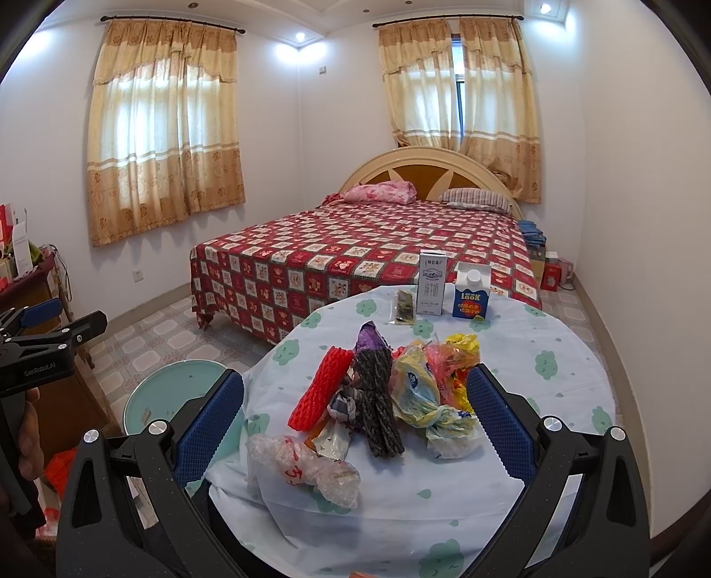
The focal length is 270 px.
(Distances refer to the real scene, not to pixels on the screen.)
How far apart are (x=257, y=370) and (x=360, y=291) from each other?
0.462 m

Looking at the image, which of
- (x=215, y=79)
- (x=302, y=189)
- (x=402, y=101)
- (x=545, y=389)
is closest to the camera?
(x=545, y=389)

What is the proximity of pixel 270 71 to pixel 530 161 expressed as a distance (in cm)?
292.6

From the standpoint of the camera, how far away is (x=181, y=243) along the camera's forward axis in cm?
206.0

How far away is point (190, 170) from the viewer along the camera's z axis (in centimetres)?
186.2

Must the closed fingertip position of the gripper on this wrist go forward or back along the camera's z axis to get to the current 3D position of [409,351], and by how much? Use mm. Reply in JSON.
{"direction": "forward", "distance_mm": 175}

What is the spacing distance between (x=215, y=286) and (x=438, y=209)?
1.729m

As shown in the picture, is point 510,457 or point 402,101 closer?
point 510,457

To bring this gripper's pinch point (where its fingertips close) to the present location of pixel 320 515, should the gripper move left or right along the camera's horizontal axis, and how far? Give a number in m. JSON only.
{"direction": "left", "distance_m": 0.031}

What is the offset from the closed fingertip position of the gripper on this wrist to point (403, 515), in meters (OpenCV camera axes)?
(0.049, 0.177, 0.064)

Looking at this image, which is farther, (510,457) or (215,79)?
(215,79)

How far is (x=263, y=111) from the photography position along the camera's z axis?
242.6cm

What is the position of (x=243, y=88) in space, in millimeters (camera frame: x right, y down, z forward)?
(-1126, -2120, 2121)

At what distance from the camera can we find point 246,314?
1309 mm

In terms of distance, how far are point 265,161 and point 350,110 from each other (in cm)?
111.4

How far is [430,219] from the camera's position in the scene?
1.619 metres

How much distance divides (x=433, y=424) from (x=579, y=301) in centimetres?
239.2

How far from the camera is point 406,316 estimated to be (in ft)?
1.794

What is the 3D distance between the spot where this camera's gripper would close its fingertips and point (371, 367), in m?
0.171

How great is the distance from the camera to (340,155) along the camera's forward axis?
113.88 inches

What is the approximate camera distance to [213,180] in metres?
2.134

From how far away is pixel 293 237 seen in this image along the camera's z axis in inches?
52.17

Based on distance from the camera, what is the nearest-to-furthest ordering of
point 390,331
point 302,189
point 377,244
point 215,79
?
point 390,331 < point 377,244 < point 215,79 < point 302,189

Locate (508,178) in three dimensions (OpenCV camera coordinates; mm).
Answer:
(1458, -1055, 2099)

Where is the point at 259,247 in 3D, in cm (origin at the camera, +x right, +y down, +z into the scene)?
(-41.2, -19.9, 117.7)

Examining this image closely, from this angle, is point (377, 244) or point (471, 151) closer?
point (377, 244)

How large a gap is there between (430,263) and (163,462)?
0.526m
